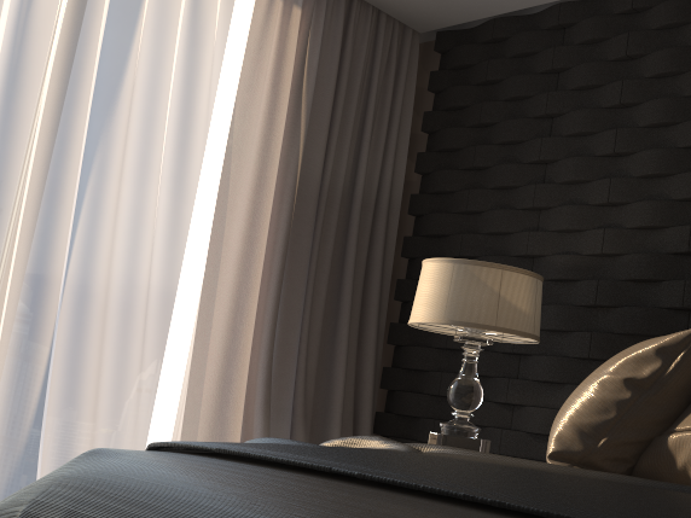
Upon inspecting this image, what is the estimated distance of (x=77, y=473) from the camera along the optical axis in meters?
2.14

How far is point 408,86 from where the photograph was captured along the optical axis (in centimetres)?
508

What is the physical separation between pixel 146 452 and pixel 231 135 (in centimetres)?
228

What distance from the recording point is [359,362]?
4814 millimetres

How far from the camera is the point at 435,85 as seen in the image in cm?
496

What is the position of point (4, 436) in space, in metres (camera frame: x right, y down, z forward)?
(-1.10, 0.58, 3.80)

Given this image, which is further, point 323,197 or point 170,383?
point 323,197

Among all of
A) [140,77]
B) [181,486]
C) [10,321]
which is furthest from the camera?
[140,77]

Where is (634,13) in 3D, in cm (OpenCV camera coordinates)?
(114, -98, 409)

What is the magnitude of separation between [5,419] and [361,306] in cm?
162

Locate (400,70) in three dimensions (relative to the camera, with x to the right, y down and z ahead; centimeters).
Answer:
(26, -89, 504)

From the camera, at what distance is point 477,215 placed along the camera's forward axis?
4.59 metres

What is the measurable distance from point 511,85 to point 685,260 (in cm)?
126

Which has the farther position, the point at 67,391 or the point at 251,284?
the point at 251,284

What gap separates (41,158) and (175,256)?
2.03 ft

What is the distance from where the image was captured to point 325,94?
4665mm

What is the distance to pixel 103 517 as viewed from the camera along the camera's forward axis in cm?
189

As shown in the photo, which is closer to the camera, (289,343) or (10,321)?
(10,321)

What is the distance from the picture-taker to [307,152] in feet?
15.2

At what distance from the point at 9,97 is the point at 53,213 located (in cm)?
41

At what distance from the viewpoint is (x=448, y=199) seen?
476cm

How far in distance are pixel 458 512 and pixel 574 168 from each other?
2.81 metres

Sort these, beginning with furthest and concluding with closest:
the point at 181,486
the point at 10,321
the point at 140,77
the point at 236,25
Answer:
the point at 236,25 → the point at 140,77 → the point at 10,321 → the point at 181,486
